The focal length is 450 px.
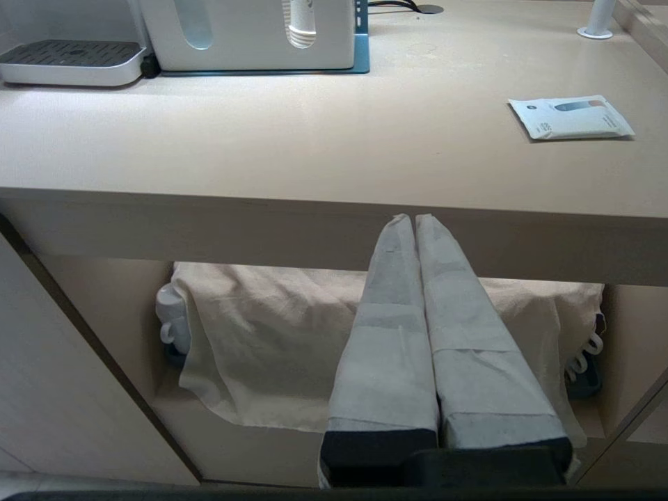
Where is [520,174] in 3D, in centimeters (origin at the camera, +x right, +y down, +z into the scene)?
(19.1, -7.9, 45.2)

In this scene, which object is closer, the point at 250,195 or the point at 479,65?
the point at 250,195

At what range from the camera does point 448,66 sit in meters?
0.655

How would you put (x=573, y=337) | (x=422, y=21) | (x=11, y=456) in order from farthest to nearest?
(x=11, y=456)
(x=422, y=21)
(x=573, y=337)

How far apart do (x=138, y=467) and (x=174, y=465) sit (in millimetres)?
108

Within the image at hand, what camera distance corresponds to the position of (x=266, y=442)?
885 millimetres

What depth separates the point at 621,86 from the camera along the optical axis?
58.5cm

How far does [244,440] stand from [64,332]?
389mm

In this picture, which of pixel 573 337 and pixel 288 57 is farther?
pixel 573 337

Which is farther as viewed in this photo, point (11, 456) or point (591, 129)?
point (11, 456)

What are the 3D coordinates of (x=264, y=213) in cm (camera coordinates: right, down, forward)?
(-6.8, -3.7, 45.7)

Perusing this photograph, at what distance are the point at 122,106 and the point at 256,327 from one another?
39.5 cm

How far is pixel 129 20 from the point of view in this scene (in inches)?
26.58

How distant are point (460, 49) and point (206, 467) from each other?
998mm

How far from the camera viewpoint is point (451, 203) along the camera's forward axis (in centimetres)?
42.4

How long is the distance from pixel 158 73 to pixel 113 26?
3.75 inches

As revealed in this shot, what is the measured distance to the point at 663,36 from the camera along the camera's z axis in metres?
0.650

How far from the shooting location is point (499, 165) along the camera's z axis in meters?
0.466

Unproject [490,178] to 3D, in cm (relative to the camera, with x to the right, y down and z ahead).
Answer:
(15.9, -7.3, 44.9)

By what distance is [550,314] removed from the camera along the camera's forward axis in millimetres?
685

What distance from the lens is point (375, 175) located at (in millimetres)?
463

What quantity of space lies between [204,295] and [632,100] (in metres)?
0.701

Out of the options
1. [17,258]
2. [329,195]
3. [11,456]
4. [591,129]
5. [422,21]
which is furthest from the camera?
[11,456]
